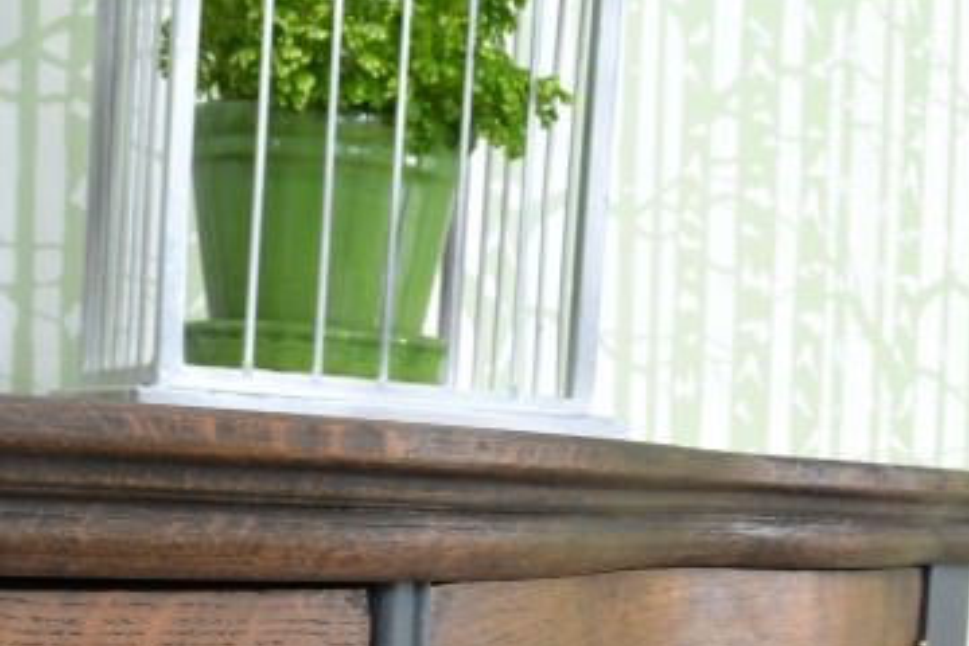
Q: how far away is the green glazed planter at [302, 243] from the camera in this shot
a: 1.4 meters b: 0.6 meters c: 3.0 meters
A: a
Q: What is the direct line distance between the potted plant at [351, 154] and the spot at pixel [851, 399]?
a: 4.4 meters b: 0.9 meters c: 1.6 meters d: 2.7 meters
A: b
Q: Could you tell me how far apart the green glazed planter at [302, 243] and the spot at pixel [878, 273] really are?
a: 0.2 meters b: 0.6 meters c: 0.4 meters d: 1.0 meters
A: d
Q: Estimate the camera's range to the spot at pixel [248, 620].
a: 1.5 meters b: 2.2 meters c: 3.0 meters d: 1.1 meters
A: d
